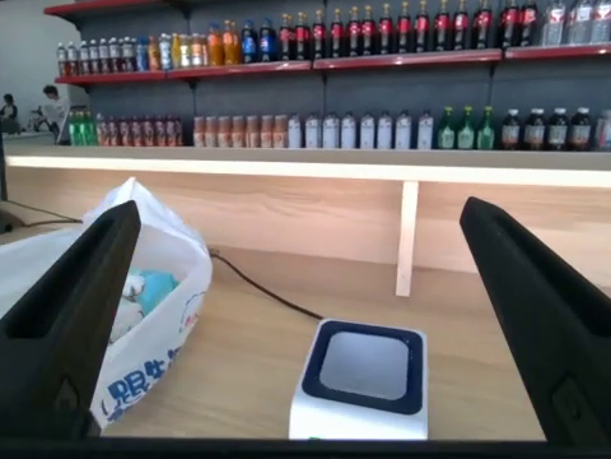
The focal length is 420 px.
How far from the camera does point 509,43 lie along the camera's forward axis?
1.55 metres

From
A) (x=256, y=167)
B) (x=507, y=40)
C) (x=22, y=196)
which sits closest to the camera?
(x=256, y=167)

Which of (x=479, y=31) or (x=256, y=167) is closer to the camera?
(x=256, y=167)

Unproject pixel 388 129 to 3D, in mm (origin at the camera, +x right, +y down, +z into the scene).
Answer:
(346, -419, 1787)

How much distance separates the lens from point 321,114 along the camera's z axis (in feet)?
6.44

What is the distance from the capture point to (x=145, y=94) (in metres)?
2.13

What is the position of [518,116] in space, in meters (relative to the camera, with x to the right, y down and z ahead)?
(0.849, -0.451, 1.736)

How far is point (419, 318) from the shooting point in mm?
469

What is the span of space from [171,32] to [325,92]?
2.687 feet

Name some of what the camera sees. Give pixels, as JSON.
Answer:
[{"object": "scanner", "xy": [362, 375]}]

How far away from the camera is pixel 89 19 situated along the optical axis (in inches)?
81.34

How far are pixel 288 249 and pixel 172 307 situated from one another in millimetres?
295

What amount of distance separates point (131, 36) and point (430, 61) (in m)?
1.47

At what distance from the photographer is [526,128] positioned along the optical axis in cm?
162.9

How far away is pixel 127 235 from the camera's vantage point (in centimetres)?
11.0

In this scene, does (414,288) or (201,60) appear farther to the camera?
(201,60)

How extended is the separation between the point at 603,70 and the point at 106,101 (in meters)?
2.26

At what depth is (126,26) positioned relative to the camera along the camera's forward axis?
204.2 centimetres
